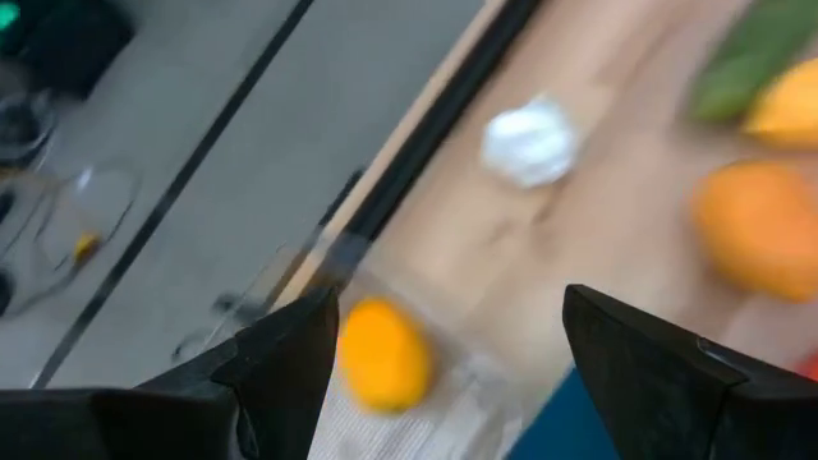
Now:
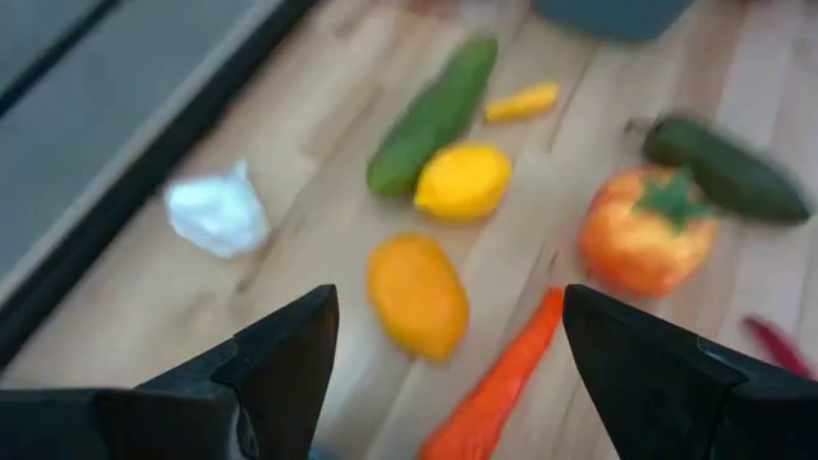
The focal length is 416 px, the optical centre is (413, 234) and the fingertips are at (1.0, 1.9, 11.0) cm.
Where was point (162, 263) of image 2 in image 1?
[466, 194]
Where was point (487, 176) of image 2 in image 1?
out of view
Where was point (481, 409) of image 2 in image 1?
out of view
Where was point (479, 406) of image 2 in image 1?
out of view
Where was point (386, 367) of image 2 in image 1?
[710, 301]
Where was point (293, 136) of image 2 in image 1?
[583, 65]
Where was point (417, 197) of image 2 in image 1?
[753, 123]
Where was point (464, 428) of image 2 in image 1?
out of view
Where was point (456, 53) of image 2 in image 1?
out of view
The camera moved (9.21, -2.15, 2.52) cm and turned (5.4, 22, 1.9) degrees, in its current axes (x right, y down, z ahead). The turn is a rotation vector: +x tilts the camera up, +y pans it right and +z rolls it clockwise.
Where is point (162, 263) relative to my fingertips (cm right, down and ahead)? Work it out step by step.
In image 1: (466, 194)
Lens distortion: small
Without the rotation = (466, 194) rotated by (-5.4, -22, -1.9) degrees = (303, 234)
Disparity in x = 303 - 162 = 141 px
Pixels from centre = 303 - 413 = -110 px
Depth = (focal length * move right - pixels from centre * move ahead) / disparity = (416 * 9.21 - (-110) * 2.52) / 141 = (3831.36 - (-277.2)) / 141 = 4108.56 / 141 = 29.1 cm
Right of the camera ≈ -17.7 cm
Down from the camera ≈ 2.1 cm
From the fingertips = (right, down, depth) - fingertips = (-17.7, 2.1, 29.1) - (1.0, 1.9, 11.0) = (-18.7, 0.2, 18.1) cm
Would closing now pinch that exact spot? no
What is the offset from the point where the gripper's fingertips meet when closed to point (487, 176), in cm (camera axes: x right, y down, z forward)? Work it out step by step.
In image 1: out of view, so can't triangulate
Estimated depth ≈ 27.0 cm
Right of the camera = (x - centre x) * depth / focal length = (487 - 413) * 27.0 / 416 = 4.8 cm
Down from the camera = (y - centre y) * depth / focal length = (176 - 234) * 27.0 / 416 = -3.8 cm
From the fingertips = (right, down, depth) - fingertips = (4.8, -3.8, 27.0) - (1.0, 1.9, 11.0) = (3.8, -5.7, 16.0) cm
Would closing now pinch that exact spot? no
